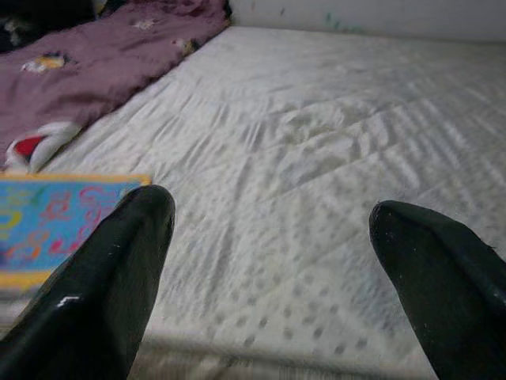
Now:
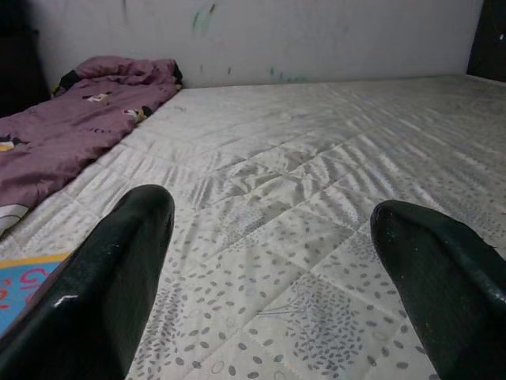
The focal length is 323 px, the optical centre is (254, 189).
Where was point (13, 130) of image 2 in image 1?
[61, 47]
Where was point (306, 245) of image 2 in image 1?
[363, 204]
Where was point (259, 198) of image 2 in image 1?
[313, 150]
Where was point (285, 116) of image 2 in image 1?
[340, 69]
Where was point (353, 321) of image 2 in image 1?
hidden
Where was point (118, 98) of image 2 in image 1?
[165, 27]
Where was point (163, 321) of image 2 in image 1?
[218, 256]
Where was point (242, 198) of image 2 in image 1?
[295, 147]
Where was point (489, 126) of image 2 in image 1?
out of view
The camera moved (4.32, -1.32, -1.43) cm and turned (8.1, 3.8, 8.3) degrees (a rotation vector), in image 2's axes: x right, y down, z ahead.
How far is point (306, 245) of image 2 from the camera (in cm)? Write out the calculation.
Match in image 1: (363, 204)
Lens distortion: small
With the camera's turn undone = (363, 204) rotated by (-8.1, -3.8, -8.3) degrees = (345, 235)
Disparity in x = 345 − 306 = 39 px
Pixels from centre = 345 − 254 = 91 px
Depth = (focal length × move right − pixels from centre × move ahead) ÷ disparity = (323 × 4.32 − 91 × (-1.43)) ÷ 39 = (1395.36 − (-130.13)) ÷ 39 = 1525.49 ÷ 39 = 39.1 cm
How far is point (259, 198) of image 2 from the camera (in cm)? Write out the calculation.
Match in image 1: (313, 150)
Lens distortion: small
With the camera's turn undone = (313, 150) rotated by (-8.1, -3.8, -8.3) degrees = (288, 189)
Disparity in x = 288 − 259 = 29 px
Pixels from centre = 288 − 254 = 34 px
Depth = (focal length × move right − pixels from centre × move ahead) ÷ disparity = (323 × 4.32 − 34 × (-1.43)) ÷ 29 = (1395.36 − (-48.62)) ÷ 29 = 1443.98 ÷ 29 = 49.8 cm
